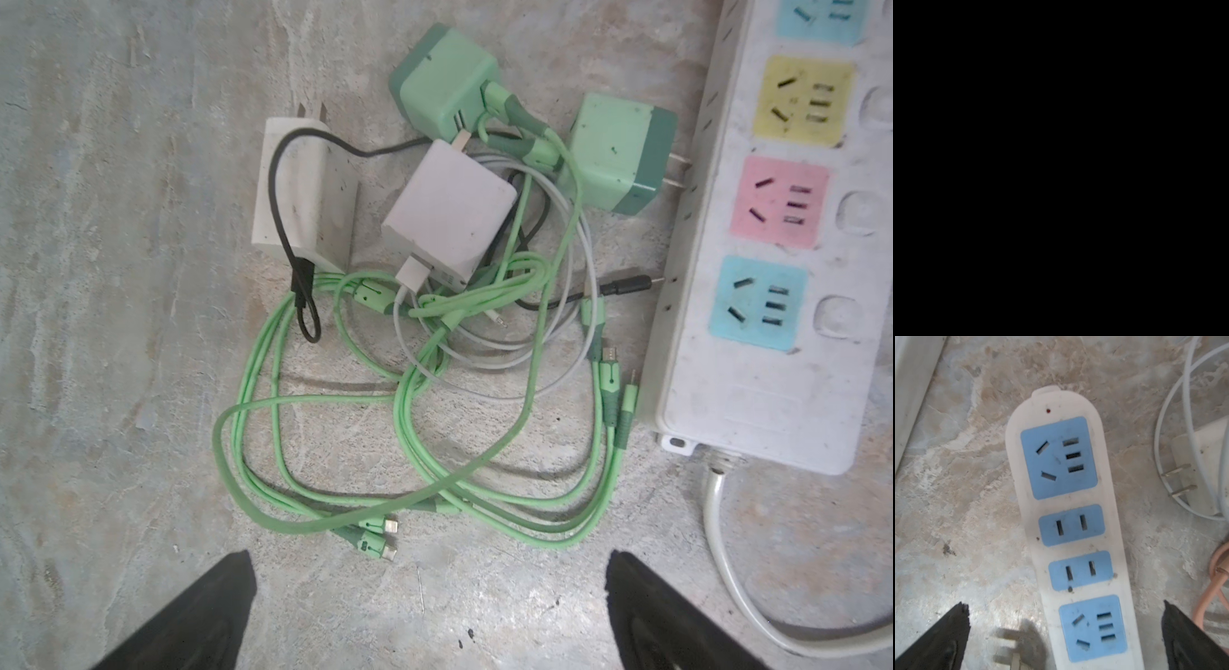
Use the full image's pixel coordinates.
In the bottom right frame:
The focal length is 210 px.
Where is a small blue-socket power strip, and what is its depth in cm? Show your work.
Position in the image: (1066, 503)
Edges: (1027, 540), (1119, 523)
Apparent size = √((1119 − 1027)² + (540 − 523)²) = 94 px
Actual size ≈ 5.1 cm
Distance from the camera = focal length × actual size / apparent size = 210 × 5.1 / 94 = 11.4 cm
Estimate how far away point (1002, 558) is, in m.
0.14
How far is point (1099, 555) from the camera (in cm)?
11.6
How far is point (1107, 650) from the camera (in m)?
0.12
